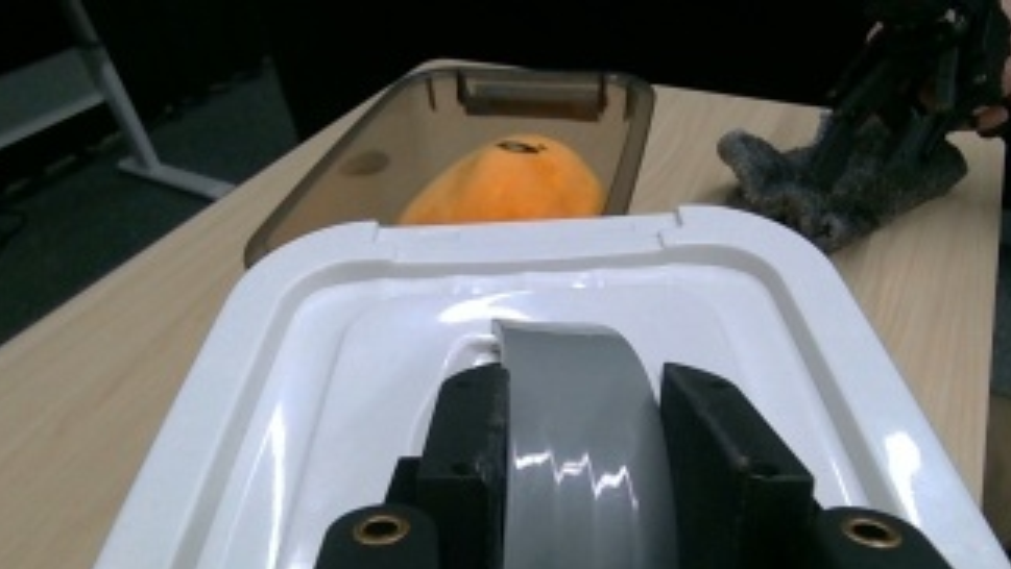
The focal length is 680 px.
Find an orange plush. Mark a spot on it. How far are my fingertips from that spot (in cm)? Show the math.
Where the fingertips would meet: at (583, 387), depth: about 11.2 cm
Orange plush: at (524, 179), depth: about 37.4 cm
Forward = object depth - fingertip depth = 37.4 - 11.2 = 26.2 cm
Right of the fingertips: about -0.9 cm
Down from the fingertips: about -11.0 cm
Straight-line distance = sqrt(forward^2 + right^2 + down^2) = sqrt(26.2^2 + (-0.9)^2 + (-11.0)^2) = 28.4 cm
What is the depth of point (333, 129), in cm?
68.9
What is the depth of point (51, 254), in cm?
183.1
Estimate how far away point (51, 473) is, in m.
0.39
